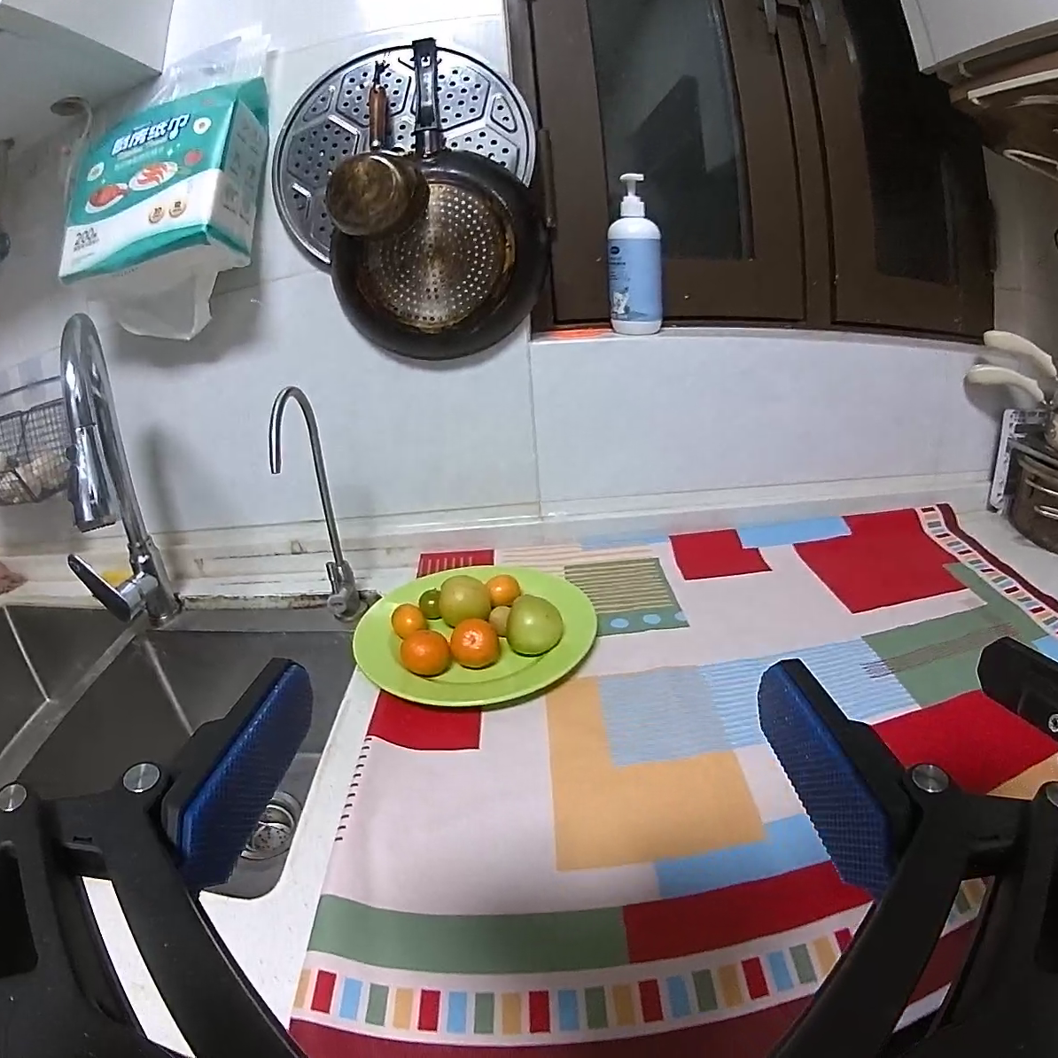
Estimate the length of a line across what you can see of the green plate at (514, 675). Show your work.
Real size ≈ 21.9 cm
Edge pixels: (353, 637), (595, 637)
Apparent size = 595 - 353 = 242 px
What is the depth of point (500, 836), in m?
0.287
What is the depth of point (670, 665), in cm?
43.7
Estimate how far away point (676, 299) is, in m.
0.627
